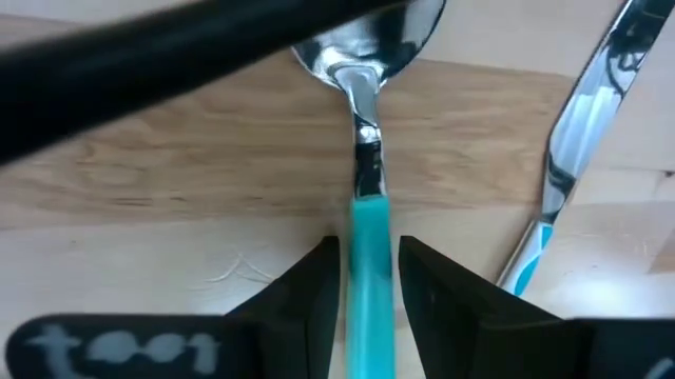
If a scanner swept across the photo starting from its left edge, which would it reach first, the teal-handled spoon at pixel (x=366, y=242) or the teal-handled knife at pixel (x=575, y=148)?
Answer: The teal-handled spoon.
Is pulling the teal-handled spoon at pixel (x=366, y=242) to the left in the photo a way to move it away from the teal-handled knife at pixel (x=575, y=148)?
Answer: Yes.
